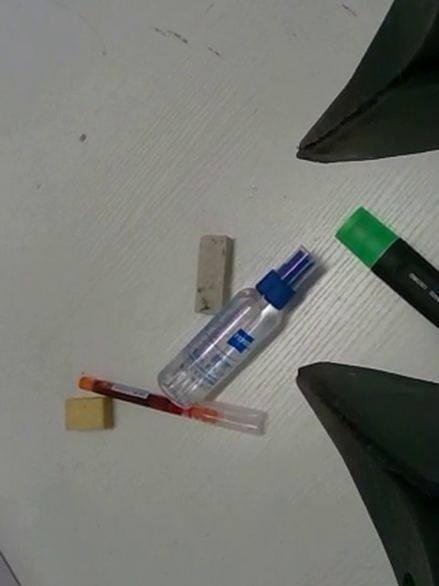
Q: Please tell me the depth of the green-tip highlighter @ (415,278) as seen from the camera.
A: 334 millimetres
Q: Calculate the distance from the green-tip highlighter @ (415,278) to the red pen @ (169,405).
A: 187 millimetres
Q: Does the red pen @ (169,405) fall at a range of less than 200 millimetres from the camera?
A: no
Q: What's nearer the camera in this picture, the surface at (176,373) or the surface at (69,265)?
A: the surface at (176,373)
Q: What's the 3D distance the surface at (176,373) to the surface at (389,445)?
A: 293 millimetres
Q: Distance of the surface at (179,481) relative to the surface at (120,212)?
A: 200 millimetres
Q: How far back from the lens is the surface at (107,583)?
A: 413 millimetres
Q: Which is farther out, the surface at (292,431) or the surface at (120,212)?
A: the surface at (120,212)
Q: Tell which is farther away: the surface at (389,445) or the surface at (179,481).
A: the surface at (179,481)
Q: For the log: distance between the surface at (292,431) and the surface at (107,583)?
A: 174 millimetres
